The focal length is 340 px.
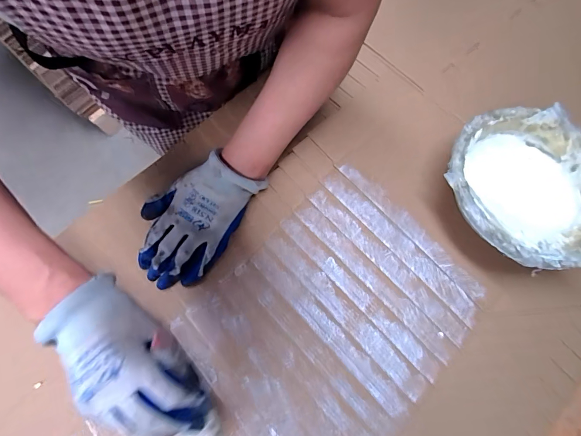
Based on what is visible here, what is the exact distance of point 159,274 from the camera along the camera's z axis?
1.401 ft

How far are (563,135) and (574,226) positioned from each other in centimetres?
11.2

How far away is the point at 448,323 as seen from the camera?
1.269 ft

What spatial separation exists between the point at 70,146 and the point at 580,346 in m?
1.620

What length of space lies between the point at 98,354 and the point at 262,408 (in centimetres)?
19.5

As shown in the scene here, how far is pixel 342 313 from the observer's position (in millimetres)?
402

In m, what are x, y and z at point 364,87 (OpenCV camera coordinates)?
(0.111, -0.194, 0.494)

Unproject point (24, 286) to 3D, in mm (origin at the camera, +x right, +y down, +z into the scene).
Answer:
(-216, 56, 290)

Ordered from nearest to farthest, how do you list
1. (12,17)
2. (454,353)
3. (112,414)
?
1. (12,17)
2. (112,414)
3. (454,353)

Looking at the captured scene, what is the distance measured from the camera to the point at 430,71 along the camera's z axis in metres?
0.732

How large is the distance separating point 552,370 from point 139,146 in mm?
1495

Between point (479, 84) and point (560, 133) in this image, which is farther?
point (479, 84)

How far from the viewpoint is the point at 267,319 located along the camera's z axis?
40.6 cm

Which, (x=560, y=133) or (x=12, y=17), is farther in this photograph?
(x=560, y=133)

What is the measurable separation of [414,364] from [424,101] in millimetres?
354

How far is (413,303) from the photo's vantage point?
1.298 ft

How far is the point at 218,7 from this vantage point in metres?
0.242

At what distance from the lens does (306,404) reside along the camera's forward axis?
0.378 metres

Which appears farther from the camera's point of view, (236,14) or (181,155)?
(181,155)

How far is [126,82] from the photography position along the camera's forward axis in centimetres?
44.0

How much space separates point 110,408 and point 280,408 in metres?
0.180

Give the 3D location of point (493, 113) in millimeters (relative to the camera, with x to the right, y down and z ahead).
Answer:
(246, -127, 394)

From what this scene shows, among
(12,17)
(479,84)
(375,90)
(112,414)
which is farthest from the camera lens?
(479,84)
